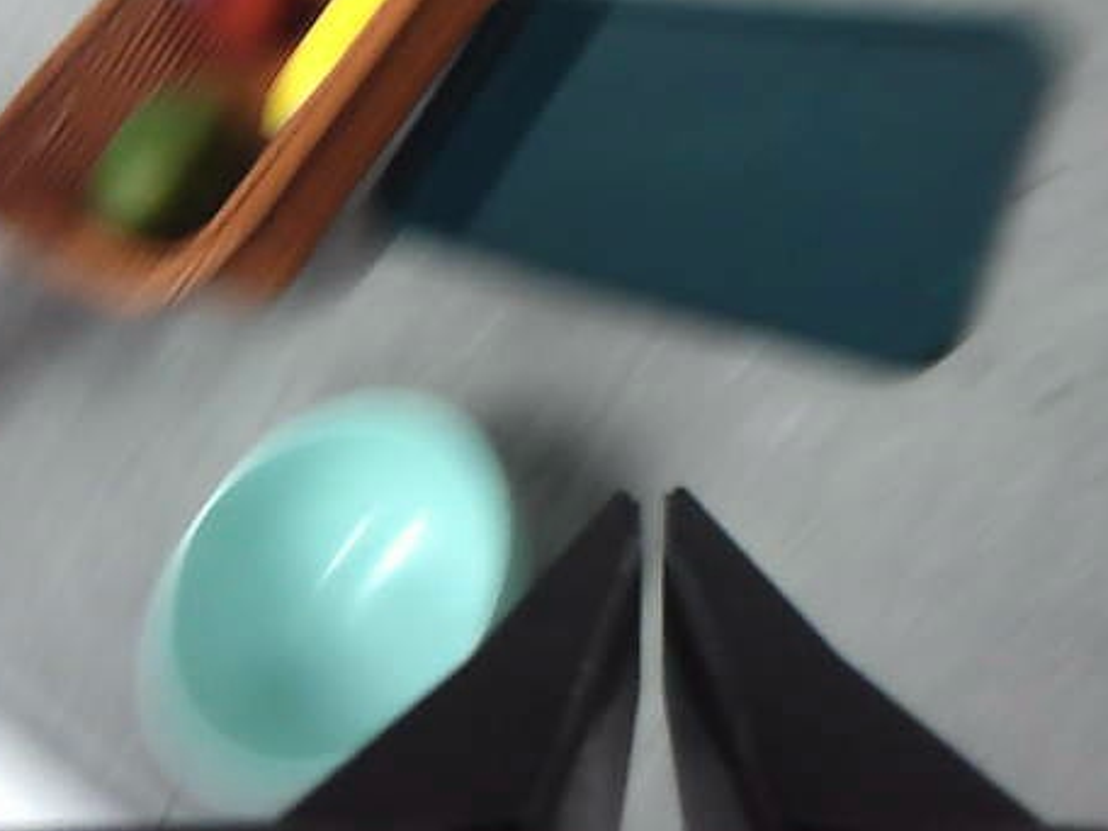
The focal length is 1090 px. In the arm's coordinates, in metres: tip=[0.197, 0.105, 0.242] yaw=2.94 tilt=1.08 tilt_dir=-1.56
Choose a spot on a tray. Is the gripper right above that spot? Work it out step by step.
Tray: pixel (739, 156)
Spot straight below the gripper: below the image
Error right in the image ≈ -0.039 m
Error up in the image ≈ 0.247 m
Image right, in the arm's axes = (cos(yaw), sin(yaw)) = (cos(2.94), sin(2.94)) = (-0.980, 0.200)
Image up, in the arm's axes = (-sin(yaw), cos(yaw)) = (-0.200, -0.980)
Move = error right · image right + error up · image up = -0.039 · (-0.980, 0.200) + 0.247 · (-0.200, -0.980) = (-0.011, -0.250) m
New position = tip + move = (0.197, 0.105) + (-0.011, -0.250) = (0.186, -0.145) m
Length of the move = √((-0.011)² + (-0.250)²) = 0.250 m
Lined up (within 0.02 m)? 0.250 ≥ 0.02, so no
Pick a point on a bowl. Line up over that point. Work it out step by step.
Bowl: pixel (331, 598)
Spot straight below the gripper: below the image
Error right in the image ≈ -0.198 m
Error up in the image ≈ 0.091 m
Image right, in the arm's axes = (cos(yaw), sin(yaw)) = (cos(2.94), sin(2.94)) = (-0.980, 0.200)
Image up, in the arm's axes = (-sin(yaw), cos(yaw)) = (-0.200, -0.980)
Move = error right · image right + error up · image up = -0.198 · (-0.980, 0.200) + 0.091 · (-0.200, -0.980) = (0.176, -0.129) m
New position = tip + move = (0.197, 0.105) + (0.176, -0.129) = (0.373, -0.024) m
Length of the move = √(0.176² + (-0.129)²) = 0.218 m
Lined up to begin with (within 0.02 m)? 0.218 ≥ 0.02, so no
